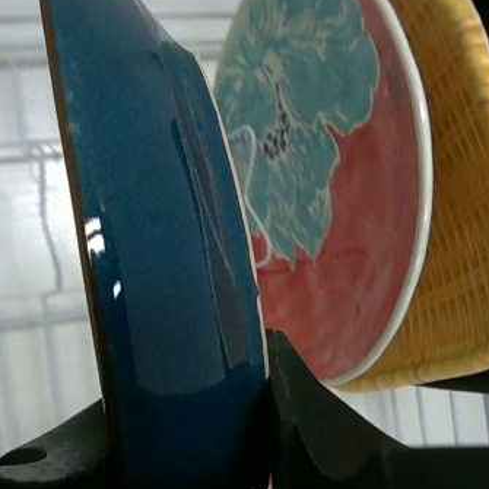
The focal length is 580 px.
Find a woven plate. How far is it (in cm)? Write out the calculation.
Pixel: (486, 278)
Opposite edges: (442, 378), (477, 15)
Size in the image = √((477 - 442)² + (378 - 15)²) = 365 px
True size ≈ 15.9 cm
Depth = focal length × true size / size in the image = 580 × 15.9 / 365 = 25.3 cm
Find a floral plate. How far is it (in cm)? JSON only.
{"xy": [321, 101], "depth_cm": 29.2}
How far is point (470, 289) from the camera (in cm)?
24.9
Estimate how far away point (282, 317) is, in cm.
34.4
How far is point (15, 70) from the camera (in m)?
0.381
